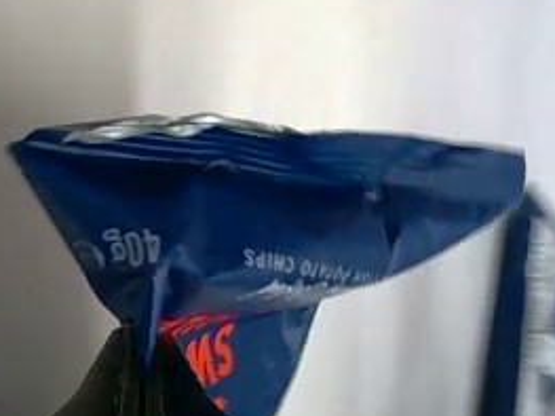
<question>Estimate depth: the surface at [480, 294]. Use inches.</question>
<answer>It's roughly 20.8in from the lens.</answer>
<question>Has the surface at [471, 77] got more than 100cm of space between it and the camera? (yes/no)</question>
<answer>No</answer>
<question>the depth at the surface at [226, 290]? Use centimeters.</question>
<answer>Its depth is about 12.6cm.</answer>
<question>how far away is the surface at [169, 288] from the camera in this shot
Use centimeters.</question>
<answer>12.1cm or so.</answer>
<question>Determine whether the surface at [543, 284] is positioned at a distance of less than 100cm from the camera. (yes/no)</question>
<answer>Yes</answer>
